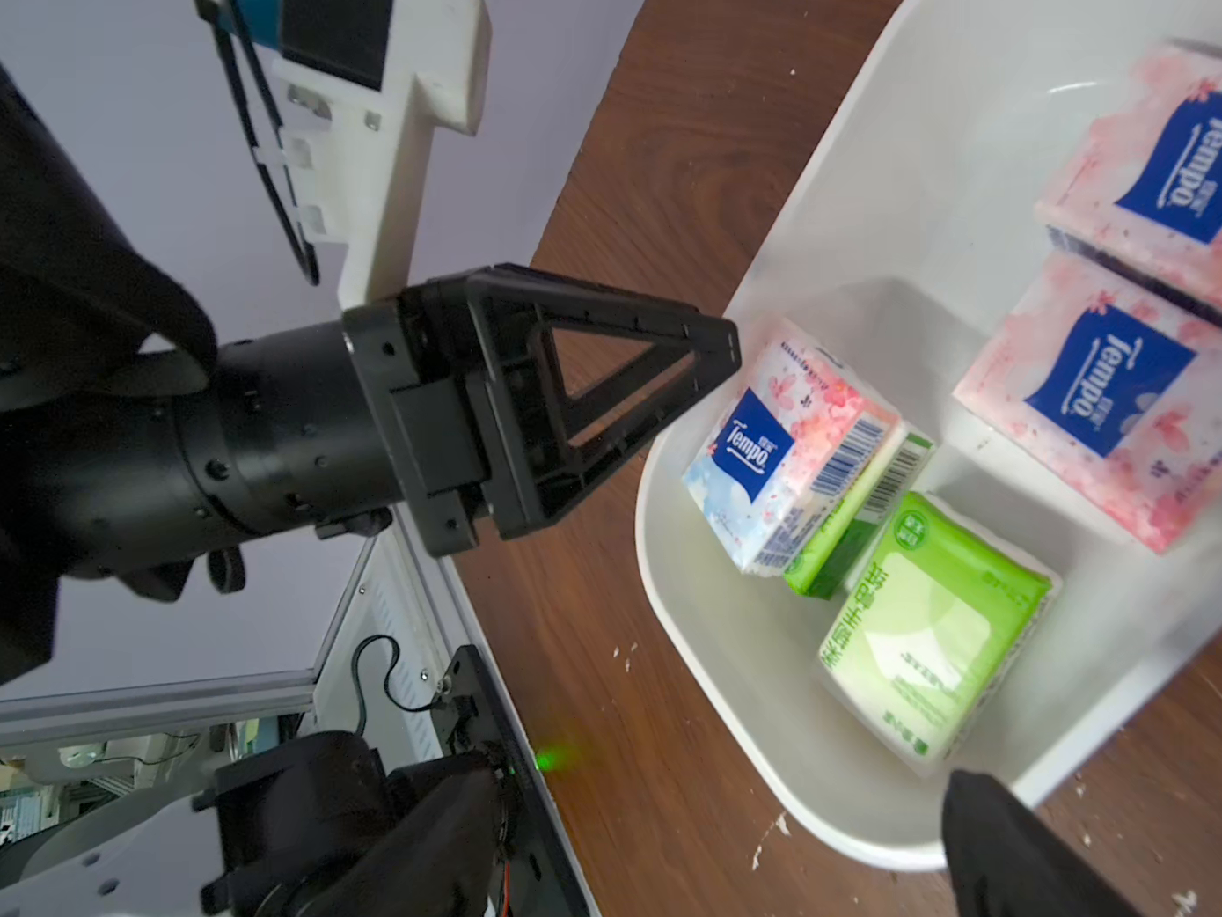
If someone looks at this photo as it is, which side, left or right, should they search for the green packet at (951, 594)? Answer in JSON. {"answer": "right"}
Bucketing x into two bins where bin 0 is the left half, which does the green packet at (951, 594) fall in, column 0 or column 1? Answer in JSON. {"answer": "column 1"}
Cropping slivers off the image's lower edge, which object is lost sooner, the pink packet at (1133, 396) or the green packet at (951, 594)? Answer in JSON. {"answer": "the green packet"}
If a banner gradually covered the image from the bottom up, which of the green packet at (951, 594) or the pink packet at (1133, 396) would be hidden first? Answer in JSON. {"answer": "the green packet"}
